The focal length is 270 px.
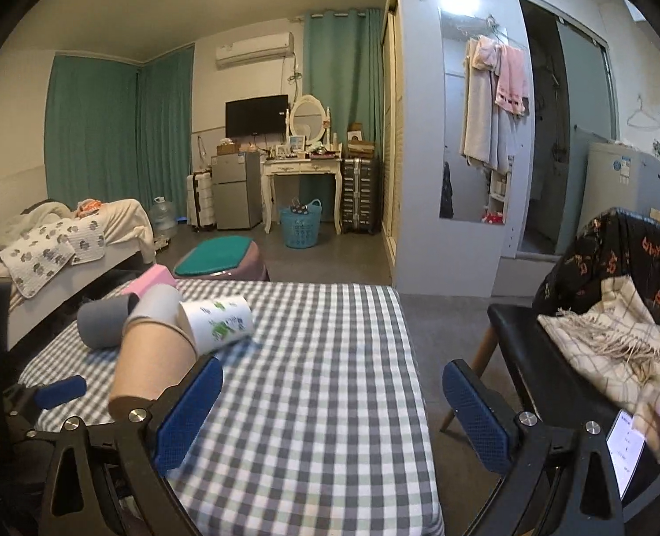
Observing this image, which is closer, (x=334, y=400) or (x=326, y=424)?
(x=326, y=424)

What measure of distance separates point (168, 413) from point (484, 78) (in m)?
1.507

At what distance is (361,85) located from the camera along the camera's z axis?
2.325 metres

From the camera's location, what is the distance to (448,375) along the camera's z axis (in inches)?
3.86

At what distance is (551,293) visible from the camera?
0.540 meters

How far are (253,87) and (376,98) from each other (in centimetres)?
135.3

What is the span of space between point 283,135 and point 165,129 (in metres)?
1.738

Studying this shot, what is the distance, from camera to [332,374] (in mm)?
274

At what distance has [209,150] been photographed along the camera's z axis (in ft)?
9.224

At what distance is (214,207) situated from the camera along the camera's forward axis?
2674 millimetres

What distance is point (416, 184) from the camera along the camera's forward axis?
1.238 metres

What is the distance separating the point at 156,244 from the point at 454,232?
100.15 inches

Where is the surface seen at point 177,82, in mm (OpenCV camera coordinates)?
(-1968, -2423, 2488)

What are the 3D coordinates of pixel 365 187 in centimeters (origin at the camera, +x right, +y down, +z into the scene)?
(31.6, -72.4, 236.6)

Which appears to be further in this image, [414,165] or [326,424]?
[414,165]

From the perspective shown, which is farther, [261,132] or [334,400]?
[261,132]

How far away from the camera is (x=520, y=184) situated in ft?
3.793
